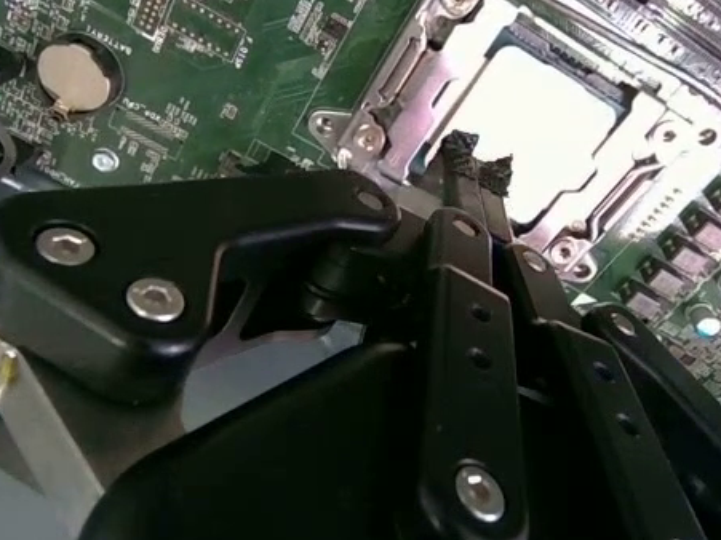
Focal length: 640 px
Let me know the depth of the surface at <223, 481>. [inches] 2.5 in
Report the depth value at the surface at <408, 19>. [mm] 160 mm
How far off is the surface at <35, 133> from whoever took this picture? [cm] 19.6 cm
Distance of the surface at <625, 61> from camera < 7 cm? no
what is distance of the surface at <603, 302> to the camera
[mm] 207 mm
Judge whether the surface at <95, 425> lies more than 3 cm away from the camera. yes
